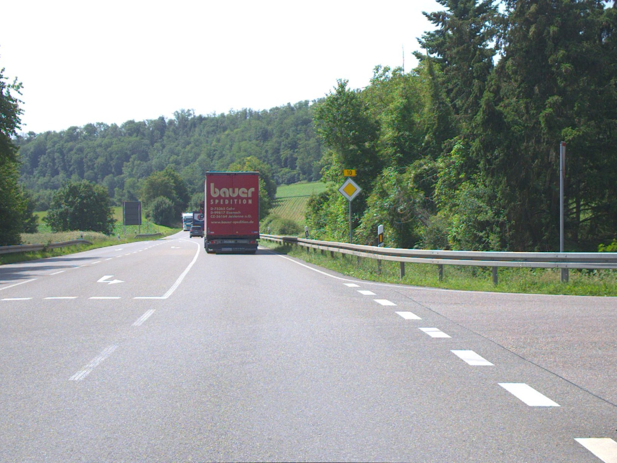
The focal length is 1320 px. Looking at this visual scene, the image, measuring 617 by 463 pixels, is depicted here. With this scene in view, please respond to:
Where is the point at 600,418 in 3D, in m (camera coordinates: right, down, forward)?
(2.18, 1.38, 9.89)

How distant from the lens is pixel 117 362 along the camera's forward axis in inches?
520

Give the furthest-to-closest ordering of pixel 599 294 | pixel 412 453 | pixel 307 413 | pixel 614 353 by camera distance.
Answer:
pixel 599 294 > pixel 614 353 > pixel 307 413 > pixel 412 453

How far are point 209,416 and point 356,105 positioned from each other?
59.0 metres

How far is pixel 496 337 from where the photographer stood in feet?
54.0

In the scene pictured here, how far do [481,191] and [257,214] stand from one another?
21828 mm

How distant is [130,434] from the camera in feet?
29.3

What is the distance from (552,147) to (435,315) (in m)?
22.2

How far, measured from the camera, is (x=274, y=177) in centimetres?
6265

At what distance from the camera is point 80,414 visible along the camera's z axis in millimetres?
9843

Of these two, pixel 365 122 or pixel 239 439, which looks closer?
pixel 239 439

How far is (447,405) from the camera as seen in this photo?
10.5 m

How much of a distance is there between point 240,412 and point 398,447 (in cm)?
190

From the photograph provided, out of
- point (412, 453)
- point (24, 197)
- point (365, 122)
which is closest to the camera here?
point (412, 453)

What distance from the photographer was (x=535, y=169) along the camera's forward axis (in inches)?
1662

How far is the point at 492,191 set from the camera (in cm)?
4240

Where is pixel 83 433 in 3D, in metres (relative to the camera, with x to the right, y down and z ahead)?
(-1.55, 1.39, 9.12)

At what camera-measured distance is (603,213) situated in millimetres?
42819

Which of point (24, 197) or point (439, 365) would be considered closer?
point (439, 365)

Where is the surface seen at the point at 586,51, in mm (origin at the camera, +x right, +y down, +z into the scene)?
(8614, -5527, 40984)

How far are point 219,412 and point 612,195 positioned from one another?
111 feet

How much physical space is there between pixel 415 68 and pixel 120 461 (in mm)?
73041

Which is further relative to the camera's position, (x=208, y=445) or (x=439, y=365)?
(x=439, y=365)
